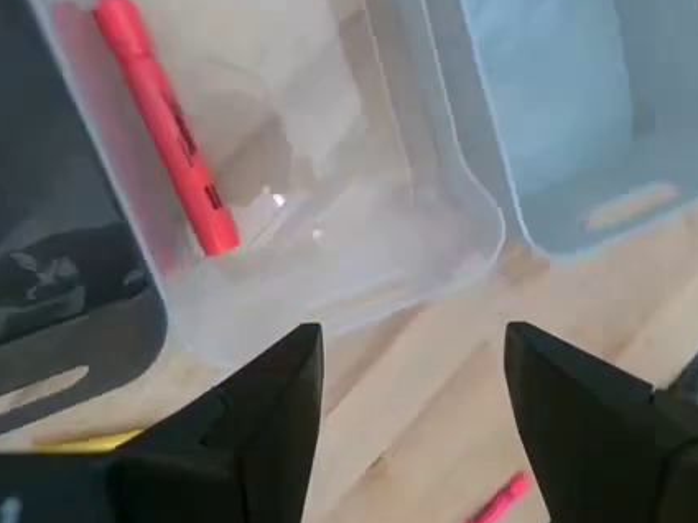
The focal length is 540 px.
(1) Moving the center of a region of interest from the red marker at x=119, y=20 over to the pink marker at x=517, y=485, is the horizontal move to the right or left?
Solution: right
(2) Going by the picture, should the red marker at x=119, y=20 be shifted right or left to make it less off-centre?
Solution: right
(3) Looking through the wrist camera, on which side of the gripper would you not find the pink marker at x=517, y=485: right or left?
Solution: left
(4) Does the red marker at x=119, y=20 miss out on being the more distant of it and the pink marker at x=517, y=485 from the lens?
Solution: yes
